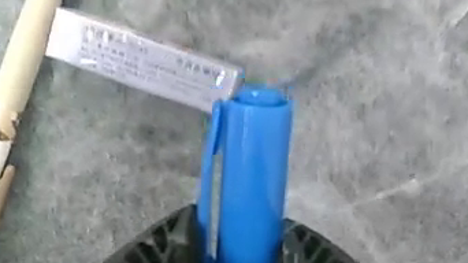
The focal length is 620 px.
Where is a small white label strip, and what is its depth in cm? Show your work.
Pixel: (141, 59)
Edges: (134, 88), (150, 40)
Apparent size = sqrt((150 - 134)^2 + (88 - 40)^2) = 51 px
True size ≈ 1.7 cm
Depth = focal length * true size / apparent size = 620 * 1.7 / 51 = 20.7 cm
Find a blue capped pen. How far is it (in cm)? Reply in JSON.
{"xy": [247, 189], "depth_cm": 11.8}
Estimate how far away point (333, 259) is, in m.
0.115
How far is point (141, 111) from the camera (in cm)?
21.1
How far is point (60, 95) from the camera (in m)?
0.212
